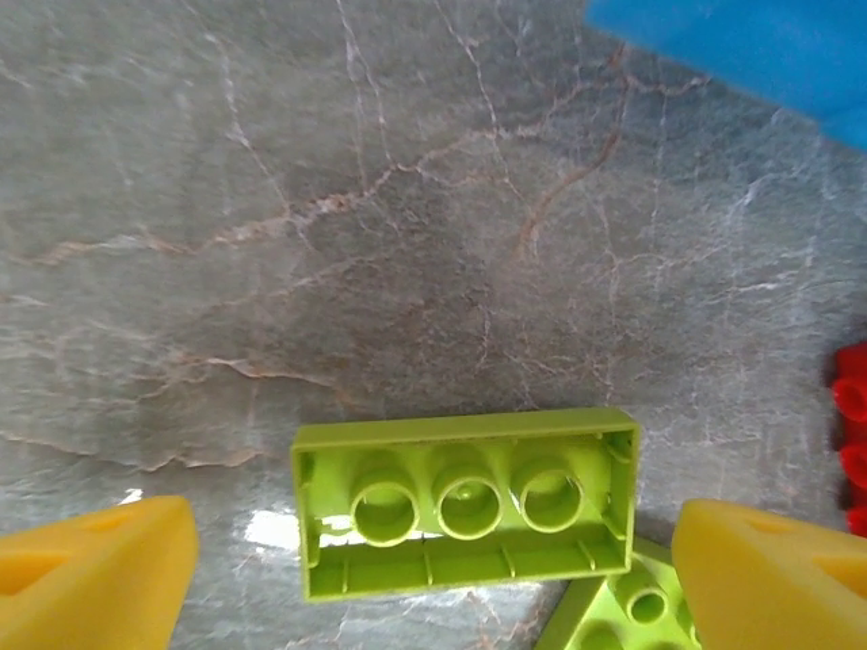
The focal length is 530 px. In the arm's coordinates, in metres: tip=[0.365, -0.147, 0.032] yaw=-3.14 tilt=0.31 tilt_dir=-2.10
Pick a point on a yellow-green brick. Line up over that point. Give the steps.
Yellow-green brick: at (468, 501)
Going straight down, the gripper lands at: (429, 506)
Gap right in the image ≈ 0.008 m
Gap up in the image ≈ -0.002 m
Image right, in the arm's axes = (cos(yaw), sin(yaw)) = (cos(-3.14), sin(-3.14)) = (-1.000, -0.002)
Image up, in the arm's axes = (-sin(yaw), cos(yaw)) = (0.002, -1.000)
Move = gap right × image right + gap up × image up = 0.008 × (-1.000, -0.002) + (-0.002) × (0.002, -1.000) = (-0.008, 0.002) m
New position = tip + move = (0.365, -0.147) + (-0.008, 0.002) = (0.357, -0.145) m
Distance to move = √((-0.008)² + 0.002²) = 0.008 m
Lined up before the move (within 0.02 m)? 0.008 < 0.02, so yes
